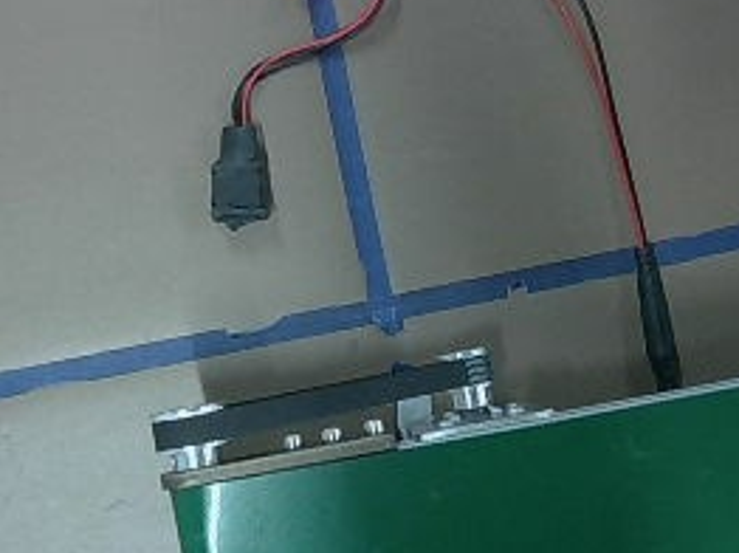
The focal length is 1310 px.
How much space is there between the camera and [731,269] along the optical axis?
520mm

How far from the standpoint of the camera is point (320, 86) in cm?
51.7

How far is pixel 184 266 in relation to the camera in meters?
0.513

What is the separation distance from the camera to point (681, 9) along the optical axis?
0.523 m

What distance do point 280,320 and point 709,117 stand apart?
7.36 inches

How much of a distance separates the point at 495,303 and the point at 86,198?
16.5 centimetres

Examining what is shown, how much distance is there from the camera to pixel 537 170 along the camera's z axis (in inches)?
20.43

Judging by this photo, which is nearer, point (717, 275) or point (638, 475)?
point (638, 475)

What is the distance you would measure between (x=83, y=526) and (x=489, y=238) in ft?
0.642

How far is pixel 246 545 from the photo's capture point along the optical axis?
43.4 cm

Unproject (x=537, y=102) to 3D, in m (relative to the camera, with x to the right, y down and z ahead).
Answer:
(0.066, -0.068, 0.520)

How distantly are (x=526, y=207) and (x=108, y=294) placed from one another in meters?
0.167

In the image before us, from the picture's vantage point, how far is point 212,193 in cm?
50.4

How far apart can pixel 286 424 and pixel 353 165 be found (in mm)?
117

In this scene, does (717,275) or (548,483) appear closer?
(548,483)

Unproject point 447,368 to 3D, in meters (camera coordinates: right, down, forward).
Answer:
(0.028, 0.033, 0.470)

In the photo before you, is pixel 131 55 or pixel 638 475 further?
pixel 131 55

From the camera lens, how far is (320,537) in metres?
0.435

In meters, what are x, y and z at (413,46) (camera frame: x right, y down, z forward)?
(0.017, -0.090, 0.519)

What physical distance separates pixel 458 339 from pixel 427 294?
0.071 feet

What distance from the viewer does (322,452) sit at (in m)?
0.439
